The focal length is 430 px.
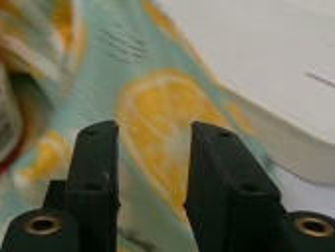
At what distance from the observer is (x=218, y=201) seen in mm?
81

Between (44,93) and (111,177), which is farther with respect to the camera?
(44,93)

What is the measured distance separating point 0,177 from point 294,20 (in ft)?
0.705

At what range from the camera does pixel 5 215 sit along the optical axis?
0.672 ft

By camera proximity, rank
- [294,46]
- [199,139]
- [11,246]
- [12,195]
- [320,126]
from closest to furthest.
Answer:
[11,246] → [199,139] → [12,195] → [320,126] → [294,46]

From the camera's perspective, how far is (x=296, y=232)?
0.234ft

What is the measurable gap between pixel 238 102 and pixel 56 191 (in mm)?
140

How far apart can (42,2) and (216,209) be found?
0.531 feet

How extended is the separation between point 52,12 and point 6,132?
0.209ft

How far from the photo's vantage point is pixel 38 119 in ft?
0.796

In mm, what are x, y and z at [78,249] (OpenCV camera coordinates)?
(-14, 19, 65)

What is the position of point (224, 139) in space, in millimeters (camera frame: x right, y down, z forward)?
(12, 3, 97)

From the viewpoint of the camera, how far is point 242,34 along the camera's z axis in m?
0.295

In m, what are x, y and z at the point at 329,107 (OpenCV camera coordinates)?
(0.089, -0.010, 0.252)

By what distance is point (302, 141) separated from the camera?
0.201m

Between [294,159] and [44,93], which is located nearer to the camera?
[294,159]

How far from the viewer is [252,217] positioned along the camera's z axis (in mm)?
77

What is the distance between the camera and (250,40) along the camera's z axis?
29.1cm

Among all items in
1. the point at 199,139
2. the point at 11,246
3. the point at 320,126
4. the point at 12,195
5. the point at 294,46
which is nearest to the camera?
the point at 11,246

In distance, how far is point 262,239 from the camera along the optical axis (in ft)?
0.255

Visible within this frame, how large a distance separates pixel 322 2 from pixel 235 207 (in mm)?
276

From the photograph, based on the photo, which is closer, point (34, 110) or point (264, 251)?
point (264, 251)

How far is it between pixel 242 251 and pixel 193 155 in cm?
3.2
